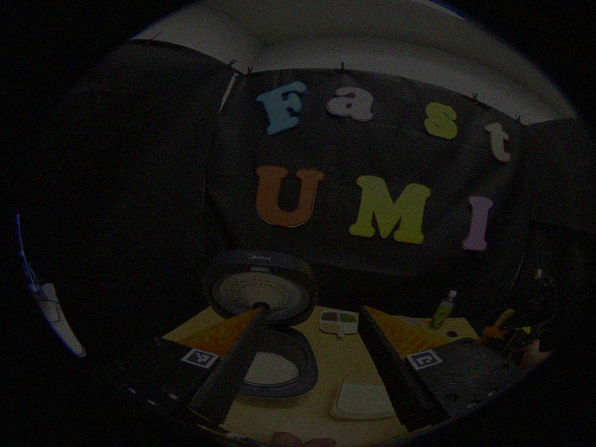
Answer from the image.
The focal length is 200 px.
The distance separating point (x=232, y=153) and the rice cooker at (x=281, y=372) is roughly 38.9 inches.
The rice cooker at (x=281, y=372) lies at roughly 13.2 inches from the camera.
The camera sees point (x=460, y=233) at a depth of 25.5 inches.
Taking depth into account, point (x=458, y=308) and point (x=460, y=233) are 16.2 inches apart.
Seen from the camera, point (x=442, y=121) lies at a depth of 24.6 inches.
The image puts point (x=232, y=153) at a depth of 34.7 inches.
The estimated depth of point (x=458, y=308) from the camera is 24.1 inches.
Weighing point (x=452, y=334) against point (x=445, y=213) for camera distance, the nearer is point (x=452, y=334).
